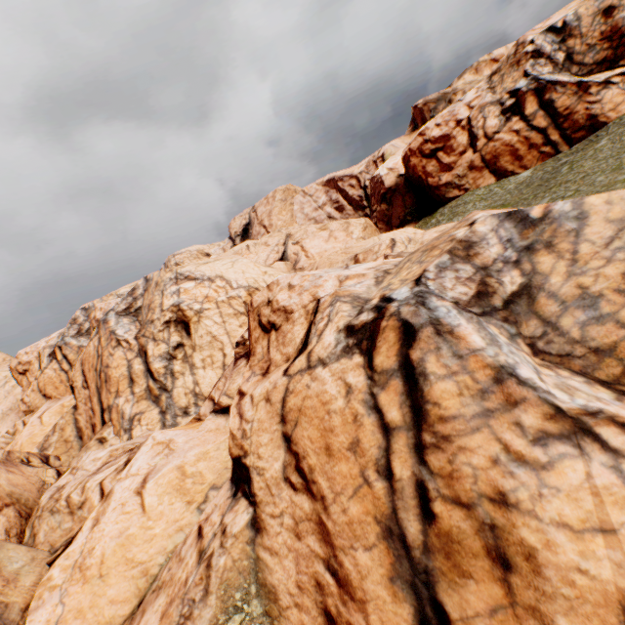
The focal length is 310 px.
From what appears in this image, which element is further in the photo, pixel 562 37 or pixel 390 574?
pixel 562 37

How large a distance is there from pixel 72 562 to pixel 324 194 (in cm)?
7486

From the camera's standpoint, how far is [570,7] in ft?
116

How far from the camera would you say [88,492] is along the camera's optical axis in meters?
11.8

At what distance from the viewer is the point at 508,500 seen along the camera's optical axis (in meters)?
4.32

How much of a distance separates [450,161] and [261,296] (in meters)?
42.2

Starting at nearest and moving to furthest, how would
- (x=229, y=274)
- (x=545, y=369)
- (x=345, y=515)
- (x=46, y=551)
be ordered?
(x=545, y=369), (x=345, y=515), (x=46, y=551), (x=229, y=274)

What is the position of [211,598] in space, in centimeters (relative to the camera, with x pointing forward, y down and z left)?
(699, 639, 226)

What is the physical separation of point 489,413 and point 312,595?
5.45 meters

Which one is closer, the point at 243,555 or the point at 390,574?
the point at 390,574

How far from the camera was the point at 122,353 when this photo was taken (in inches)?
938

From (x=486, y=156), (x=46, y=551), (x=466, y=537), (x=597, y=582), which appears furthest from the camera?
(x=486, y=156)

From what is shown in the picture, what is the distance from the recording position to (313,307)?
29.2 ft

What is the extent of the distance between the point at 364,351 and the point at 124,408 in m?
22.2

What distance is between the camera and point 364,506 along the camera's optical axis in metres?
5.82

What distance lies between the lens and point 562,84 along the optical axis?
108 feet

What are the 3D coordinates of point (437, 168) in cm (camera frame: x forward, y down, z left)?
(4384, -2021, -1747)

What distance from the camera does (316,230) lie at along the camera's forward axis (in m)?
41.8

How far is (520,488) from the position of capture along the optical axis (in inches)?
168

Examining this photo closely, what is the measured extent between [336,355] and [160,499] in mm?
8365

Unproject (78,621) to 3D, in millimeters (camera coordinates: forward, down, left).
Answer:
(8617, 8523, 6449)

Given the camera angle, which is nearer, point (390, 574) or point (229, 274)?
point (390, 574)

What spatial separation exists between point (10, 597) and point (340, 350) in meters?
12.1
